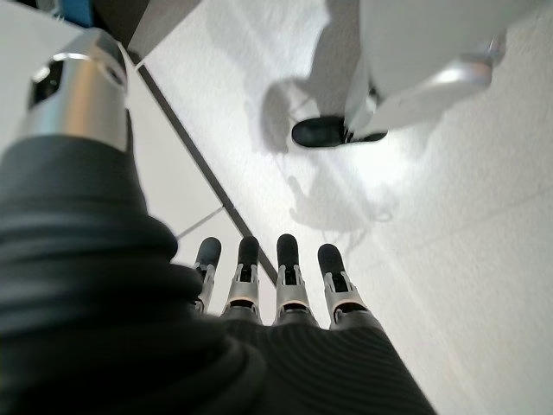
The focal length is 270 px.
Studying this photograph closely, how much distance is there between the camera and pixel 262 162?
586 millimetres

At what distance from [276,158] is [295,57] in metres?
0.197

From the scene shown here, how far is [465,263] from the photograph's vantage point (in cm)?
55.3

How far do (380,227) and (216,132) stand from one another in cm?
40.3

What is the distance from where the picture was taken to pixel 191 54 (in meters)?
0.568

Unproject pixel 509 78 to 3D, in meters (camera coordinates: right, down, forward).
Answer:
(0.427, -0.191, 0.475)

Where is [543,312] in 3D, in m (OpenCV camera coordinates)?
(0.555, 0.237, 0.540)

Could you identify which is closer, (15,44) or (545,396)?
(15,44)

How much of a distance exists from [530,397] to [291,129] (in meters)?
0.756

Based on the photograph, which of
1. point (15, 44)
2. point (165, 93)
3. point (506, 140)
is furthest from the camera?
point (165, 93)

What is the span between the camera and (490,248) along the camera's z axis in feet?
1.763

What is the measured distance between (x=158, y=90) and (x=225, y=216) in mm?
318

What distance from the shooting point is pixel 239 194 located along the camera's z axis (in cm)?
61.7

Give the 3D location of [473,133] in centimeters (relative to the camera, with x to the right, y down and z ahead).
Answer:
(38.7, -10.3, 50.3)

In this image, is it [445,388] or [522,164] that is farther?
[445,388]

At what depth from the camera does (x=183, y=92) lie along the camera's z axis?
589mm

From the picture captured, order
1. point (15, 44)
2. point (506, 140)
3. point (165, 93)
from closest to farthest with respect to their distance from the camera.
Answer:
point (15, 44) → point (506, 140) → point (165, 93)

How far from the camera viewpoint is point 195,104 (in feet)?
1.929

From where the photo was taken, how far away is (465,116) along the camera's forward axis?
1.641ft

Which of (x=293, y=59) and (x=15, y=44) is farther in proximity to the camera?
(x=293, y=59)

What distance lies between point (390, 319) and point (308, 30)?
0.623 metres

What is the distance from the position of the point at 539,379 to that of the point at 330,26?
82.7 centimetres

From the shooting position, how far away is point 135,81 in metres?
0.510
